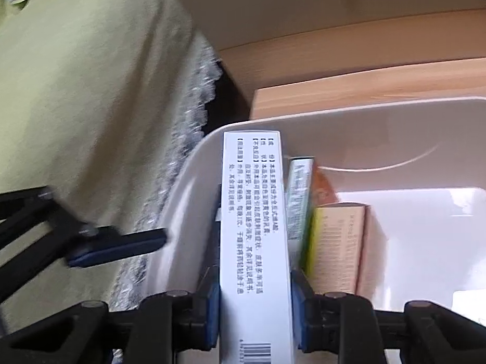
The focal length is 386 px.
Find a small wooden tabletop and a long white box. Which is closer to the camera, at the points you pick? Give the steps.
Small wooden tabletop: at (367, 84), depth ~ 42.3 cm
Long white box: at (255, 245), depth ~ 12.5 cm
Comparison: 12.5 < 42.3
Closer: long white box
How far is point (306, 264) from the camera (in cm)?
27.0
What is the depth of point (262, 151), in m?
0.147
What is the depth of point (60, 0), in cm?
55.3
